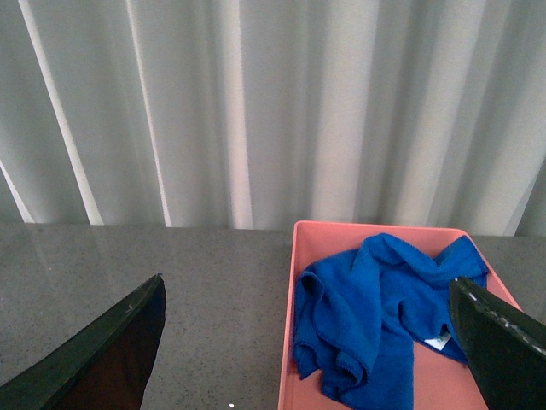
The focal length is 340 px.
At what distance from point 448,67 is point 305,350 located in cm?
45.3

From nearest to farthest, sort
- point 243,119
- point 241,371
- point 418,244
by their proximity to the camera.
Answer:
point 241,371 < point 418,244 < point 243,119

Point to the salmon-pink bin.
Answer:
[292, 342]

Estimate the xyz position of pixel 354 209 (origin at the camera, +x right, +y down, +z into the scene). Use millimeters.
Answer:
(159, 1, 664)

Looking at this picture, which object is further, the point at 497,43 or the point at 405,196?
the point at 405,196

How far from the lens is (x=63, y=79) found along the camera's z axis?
1.822 feet

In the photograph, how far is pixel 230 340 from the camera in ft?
1.479

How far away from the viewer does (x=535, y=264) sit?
0.589 meters

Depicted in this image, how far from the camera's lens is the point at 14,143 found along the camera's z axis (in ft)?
2.087

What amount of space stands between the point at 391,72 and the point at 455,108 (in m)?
0.116

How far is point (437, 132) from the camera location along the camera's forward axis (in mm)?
563

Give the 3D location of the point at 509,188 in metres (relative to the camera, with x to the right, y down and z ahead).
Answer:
(0.429, -0.038, 0.610)

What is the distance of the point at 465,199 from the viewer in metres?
0.679

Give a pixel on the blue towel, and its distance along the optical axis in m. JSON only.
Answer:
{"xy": [380, 299], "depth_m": 0.427}

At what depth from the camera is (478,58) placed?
515 millimetres

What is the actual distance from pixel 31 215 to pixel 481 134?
904 millimetres

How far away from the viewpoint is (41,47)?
524 millimetres

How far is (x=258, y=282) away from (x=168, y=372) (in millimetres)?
193

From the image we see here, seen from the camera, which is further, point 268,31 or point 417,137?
point 417,137
